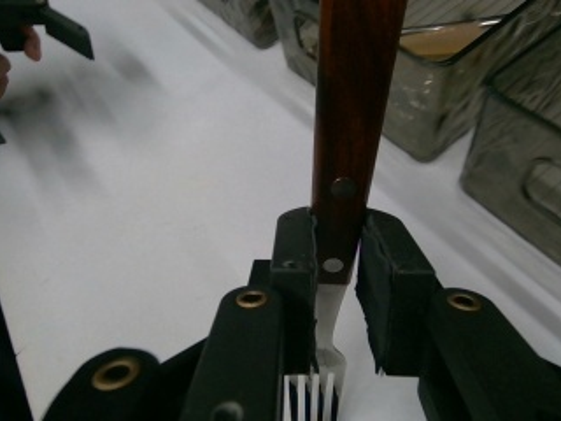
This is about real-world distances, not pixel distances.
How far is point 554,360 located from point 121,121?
33.6 cm

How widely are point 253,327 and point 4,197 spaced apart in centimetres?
33.6

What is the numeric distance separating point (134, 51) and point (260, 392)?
40.2 cm

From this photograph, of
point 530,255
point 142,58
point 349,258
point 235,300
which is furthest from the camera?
point 142,58

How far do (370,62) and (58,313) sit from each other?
25.3 cm

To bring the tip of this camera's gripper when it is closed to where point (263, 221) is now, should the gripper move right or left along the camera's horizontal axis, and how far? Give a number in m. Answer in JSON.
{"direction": "left", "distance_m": 0.024}

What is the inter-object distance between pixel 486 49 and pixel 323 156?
0.150 meters

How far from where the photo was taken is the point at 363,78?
72 mm

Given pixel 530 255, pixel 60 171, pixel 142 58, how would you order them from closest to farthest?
pixel 530 255 → pixel 60 171 → pixel 142 58

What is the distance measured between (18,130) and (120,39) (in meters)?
0.133

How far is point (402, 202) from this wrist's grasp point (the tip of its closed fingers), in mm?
126

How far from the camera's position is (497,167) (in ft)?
0.586

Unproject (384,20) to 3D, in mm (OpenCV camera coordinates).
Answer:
(18, -33, 65)

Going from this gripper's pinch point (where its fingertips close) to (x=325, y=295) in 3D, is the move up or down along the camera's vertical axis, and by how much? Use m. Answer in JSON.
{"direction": "down", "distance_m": 0.019}

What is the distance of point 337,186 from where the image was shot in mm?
85

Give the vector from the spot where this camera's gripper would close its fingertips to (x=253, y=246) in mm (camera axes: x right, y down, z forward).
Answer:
(-30, 15, 122)

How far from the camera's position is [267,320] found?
63 mm

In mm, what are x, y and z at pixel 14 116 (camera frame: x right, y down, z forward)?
(-252, -89, 371)

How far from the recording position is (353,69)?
71 millimetres

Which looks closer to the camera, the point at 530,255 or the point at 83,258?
the point at 530,255

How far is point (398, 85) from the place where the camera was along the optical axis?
7.85 inches

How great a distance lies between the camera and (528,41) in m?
0.202

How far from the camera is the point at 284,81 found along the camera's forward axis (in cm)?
30.2

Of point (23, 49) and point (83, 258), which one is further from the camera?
point (23, 49)

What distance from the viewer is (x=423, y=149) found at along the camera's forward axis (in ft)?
0.733

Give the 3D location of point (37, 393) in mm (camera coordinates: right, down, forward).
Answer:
(-137, 104, 221)

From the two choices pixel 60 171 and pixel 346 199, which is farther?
pixel 60 171
